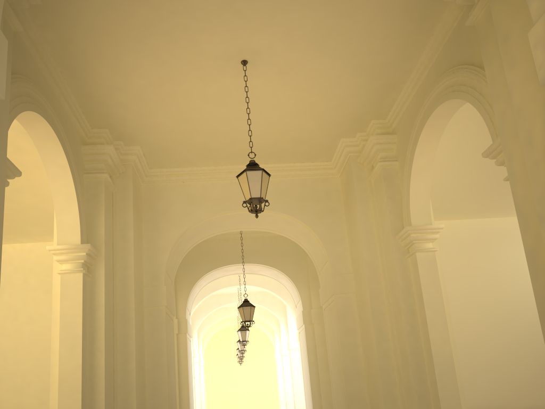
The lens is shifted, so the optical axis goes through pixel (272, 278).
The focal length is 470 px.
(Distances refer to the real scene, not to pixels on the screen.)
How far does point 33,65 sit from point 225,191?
475cm

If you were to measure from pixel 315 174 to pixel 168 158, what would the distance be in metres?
3.26

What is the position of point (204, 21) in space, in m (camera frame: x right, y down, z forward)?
(-0.92, -3.48, 6.29)

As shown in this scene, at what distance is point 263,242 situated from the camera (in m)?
15.0

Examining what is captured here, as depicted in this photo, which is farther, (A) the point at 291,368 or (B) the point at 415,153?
(A) the point at 291,368

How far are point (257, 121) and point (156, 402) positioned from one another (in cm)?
579

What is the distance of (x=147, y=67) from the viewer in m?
7.09

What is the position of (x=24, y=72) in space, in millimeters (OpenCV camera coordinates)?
(-3205, -2667, 6016)

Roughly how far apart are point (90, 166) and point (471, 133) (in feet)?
25.8

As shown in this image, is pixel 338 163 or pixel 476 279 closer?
pixel 338 163

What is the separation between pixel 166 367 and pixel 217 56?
5835 mm

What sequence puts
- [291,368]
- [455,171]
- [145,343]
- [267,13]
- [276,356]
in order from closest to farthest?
[267,13] → [145,343] → [455,171] → [291,368] → [276,356]

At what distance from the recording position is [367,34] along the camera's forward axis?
6.79m

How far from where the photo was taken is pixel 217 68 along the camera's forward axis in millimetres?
7232

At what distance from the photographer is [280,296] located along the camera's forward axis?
65.4 ft

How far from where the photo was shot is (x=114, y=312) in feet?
27.6

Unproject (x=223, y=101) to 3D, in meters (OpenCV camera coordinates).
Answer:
(-0.85, -3.06, 8.08)

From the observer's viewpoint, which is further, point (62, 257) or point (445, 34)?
point (62, 257)

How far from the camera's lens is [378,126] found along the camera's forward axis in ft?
29.8

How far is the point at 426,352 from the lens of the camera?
7989 millimetres

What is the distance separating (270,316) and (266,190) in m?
21.1

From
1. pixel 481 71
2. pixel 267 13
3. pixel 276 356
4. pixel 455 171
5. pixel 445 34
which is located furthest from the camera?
pixel 276 356

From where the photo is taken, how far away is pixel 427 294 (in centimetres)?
800
